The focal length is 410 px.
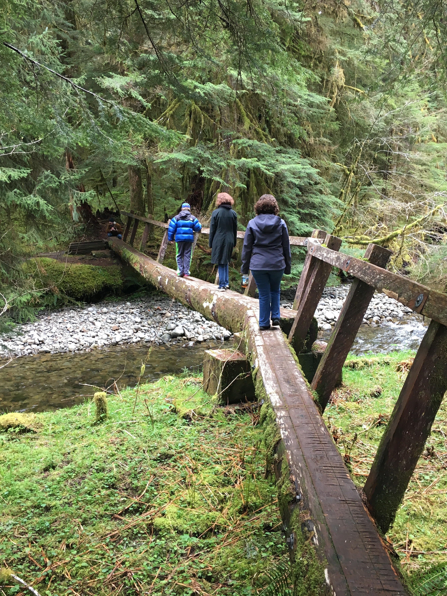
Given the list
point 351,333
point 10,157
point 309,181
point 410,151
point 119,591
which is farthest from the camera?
point 410,151

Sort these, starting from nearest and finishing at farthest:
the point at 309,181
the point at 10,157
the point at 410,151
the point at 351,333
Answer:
the point at 351,333, the point at 10,157, the point at 309,181, the point at 410,151

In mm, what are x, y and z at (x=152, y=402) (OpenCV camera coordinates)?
(-935, 1379, 5432)

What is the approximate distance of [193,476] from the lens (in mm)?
3513

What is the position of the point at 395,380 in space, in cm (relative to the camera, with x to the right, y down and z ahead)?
(246, 118, 584)

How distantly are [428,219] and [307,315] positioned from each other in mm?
11269

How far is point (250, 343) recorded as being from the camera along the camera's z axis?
4.81 meters

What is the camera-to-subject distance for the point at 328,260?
12.8 ft

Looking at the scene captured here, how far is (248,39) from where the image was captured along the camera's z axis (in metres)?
3.81

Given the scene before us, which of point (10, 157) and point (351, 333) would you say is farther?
point (10, 157)

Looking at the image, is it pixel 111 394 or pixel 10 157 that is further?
pixel 10 157

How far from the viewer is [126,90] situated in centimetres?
1000

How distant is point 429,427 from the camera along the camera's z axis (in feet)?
6.57

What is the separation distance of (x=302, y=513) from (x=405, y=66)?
5.43m

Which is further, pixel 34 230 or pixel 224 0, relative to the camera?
pixel 34 230

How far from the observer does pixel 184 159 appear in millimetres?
10551

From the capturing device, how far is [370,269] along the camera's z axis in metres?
2.74

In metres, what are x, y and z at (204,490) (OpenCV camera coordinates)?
(-0.15, 1.57, 3.32)

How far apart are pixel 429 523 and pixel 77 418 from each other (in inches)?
163

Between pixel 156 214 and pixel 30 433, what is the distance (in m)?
14.3

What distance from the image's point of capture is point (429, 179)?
17088mm

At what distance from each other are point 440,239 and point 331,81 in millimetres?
6724

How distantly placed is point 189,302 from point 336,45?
35.6 ft
